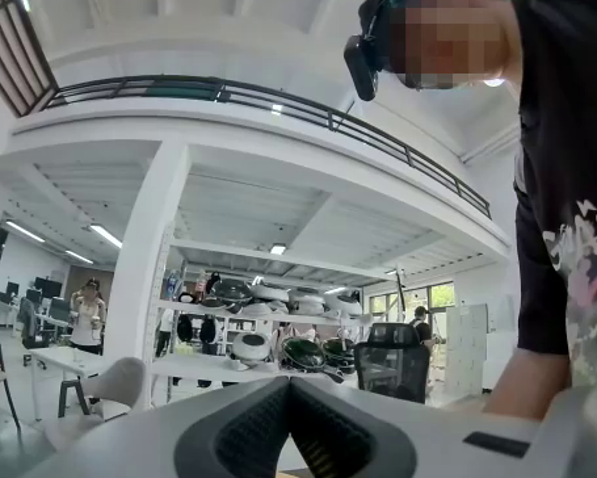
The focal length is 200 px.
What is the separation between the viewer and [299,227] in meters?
3.026

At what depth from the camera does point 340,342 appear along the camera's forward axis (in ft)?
4.999

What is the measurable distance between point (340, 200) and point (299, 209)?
566mm

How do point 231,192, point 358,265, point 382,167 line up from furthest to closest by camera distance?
point 358,265 > point 231,192 > point 382,167

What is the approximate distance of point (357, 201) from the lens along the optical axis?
2.088m

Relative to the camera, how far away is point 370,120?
10.317 ft

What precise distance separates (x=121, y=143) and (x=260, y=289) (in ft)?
5.666

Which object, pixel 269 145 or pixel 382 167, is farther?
pixel 382 167

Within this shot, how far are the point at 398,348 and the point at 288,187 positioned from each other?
1.952 metres

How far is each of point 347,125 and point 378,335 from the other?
96.53 inches

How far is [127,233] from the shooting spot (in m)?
1.037

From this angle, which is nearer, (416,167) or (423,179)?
(423,179)

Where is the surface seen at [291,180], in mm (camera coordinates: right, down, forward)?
(-58, -547, 1864)

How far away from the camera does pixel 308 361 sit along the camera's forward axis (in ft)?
4.340

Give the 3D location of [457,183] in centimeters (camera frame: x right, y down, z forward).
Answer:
(285.1, -111.8, 314.1)

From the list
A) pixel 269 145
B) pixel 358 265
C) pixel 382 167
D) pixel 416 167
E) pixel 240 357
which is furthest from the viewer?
pixel 358 265

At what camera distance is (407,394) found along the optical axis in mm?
950

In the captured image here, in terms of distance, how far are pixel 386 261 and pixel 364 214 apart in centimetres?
159.1

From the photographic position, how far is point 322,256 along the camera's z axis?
163.30 inches

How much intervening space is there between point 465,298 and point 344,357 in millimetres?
3945

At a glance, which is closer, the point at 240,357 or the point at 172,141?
the point at 240,357

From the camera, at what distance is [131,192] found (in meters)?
2.224

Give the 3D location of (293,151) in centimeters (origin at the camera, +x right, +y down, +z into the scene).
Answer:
(-4.0, -75.9, 170.6)
